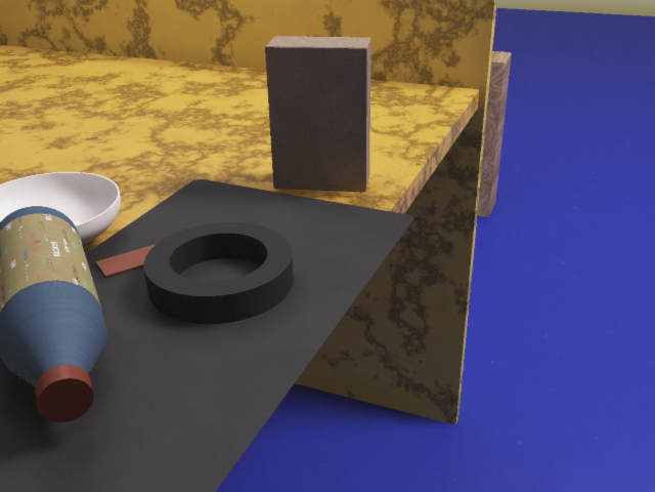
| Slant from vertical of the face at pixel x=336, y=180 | 0° |
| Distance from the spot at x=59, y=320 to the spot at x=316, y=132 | 33.8 cm |
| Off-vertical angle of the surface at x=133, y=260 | 89° |
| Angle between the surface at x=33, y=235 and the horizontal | 1° |
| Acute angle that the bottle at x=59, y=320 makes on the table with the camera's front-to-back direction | 24° |
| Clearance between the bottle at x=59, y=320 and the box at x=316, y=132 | 21.2 cm |
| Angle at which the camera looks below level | 29° |
